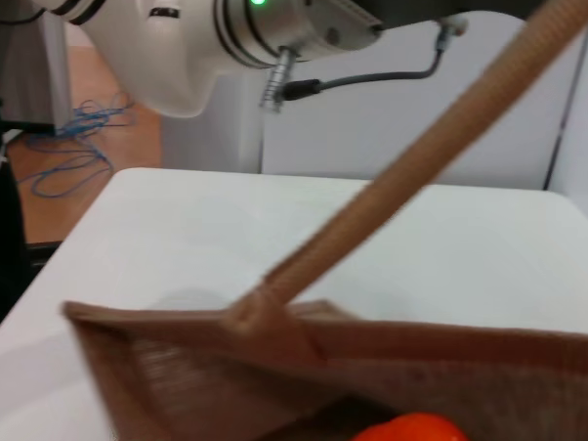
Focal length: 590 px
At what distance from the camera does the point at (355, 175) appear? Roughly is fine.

0.81 m.

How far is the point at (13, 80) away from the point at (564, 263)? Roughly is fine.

2.63 m.

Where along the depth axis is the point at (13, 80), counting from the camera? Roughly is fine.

2.66 m.

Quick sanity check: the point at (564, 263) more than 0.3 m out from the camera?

Yes.

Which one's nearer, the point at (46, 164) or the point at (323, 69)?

The point at (323, 69).

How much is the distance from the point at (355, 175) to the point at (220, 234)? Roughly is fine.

0.26 m.

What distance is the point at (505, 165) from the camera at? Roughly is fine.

0.82 m.

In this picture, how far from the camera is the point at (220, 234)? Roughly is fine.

0.62 m.

